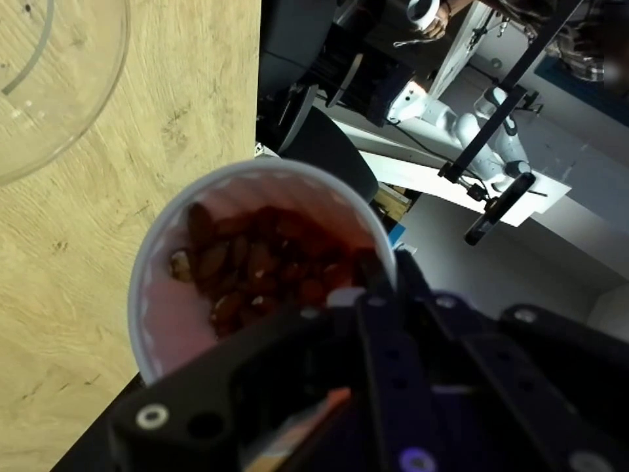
What's the depth to the surface at (460, 41), in meters? Roughly is fine. Just the number.
=> 2.3
What is the depth value of the surface at (624, 275), in meters? Roughly is fine. Just the number.
=> 3.9
The surface at (442, 70) is how far from the camera, in meters? Roughly is fine. Just the number.
=> 2.5
Can you tell if the surface at (180, 405) is more than 0.04 m away from the camera?
=> Yes
Which is further off, the surface at (418, 92) or the surface at (426, 436)?
=> surface at (418, 92)
Quick sanity check: the surface at (12, 358) more than 0.23 m out from the camera?
=> Yes
